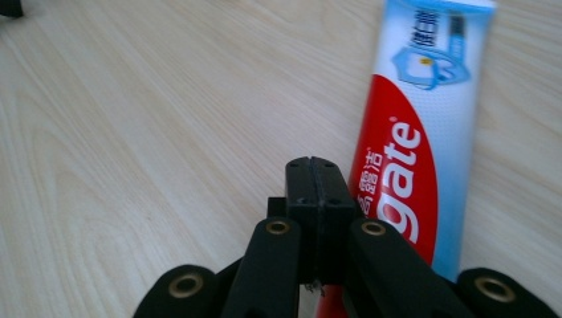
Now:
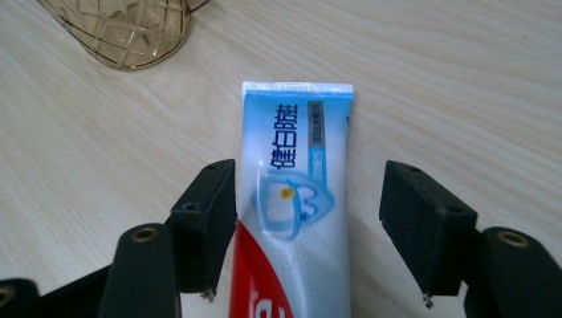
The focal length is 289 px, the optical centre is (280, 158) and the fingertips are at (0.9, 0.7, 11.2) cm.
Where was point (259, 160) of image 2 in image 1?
[400, 35]
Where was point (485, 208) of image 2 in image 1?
out of view
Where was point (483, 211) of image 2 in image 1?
out of view
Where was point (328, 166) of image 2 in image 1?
[466, 49]
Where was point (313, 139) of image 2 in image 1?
[453, 31]
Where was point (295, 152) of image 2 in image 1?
[435, 37]
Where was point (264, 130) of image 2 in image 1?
[405, 18]
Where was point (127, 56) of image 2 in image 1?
out of view
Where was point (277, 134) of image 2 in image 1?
[419, 22]
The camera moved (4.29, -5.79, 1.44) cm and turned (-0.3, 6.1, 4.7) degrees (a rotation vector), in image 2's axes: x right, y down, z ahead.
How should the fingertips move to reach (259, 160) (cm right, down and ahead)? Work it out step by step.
In image 1: (400, 35)
Lens distortion: small
Without the rotation = (400, 35) rotated by (0.3, -6.1, -4.7) degrees = (356, 30)
Shift in y = 30 − 160 = -130 px
Pixels from centre = 30 − 158 = -128 px
Depth = (focal length × move down − pixels from centre × move ahead) / shift = (289 × (-5.79) − (-128) × 1.44) / (-130) = (-1673.31 − (-184.32)) / (-130) = -1488.99 / (-130) = 11.5 cm
Right of the camera = (x − centre x) × depth / focal length = (259 − 280) × 11.5 / 289 = -0.8 cm
Down from the camera = (y − centre y) × depth / focal length = (160 − 158) × 11.5 / 289 = 0.1 cm
Offset = (right, down, depth) − fingertips = (-0.8, 0.1, 11.5) − (0.9, 0.7, 11.2) = (-1.7, -0.6, 0.3) cm
Between the fingers? yes
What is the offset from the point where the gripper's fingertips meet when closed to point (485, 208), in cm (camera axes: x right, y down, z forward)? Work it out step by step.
In image 1: out of view, so can't triangulate
Depth by eye ≈ 12.6 cm
Right of the camera = (x − centre x) × depth / focal length = (485 − 280) × 12.6 / 289 = 8.9 cm
Down from the camera = (y − centre y) × depth / focal length = (208 − 158) × 12.6 / 289 = 2.2 cm
Offset = (right, down, depth) − fingertips = (8.9, 2.2, 12.6) − (0.9, 0.7, 11.2) = (8.0, 1.5, 1.4) cm
Between the fingers? no
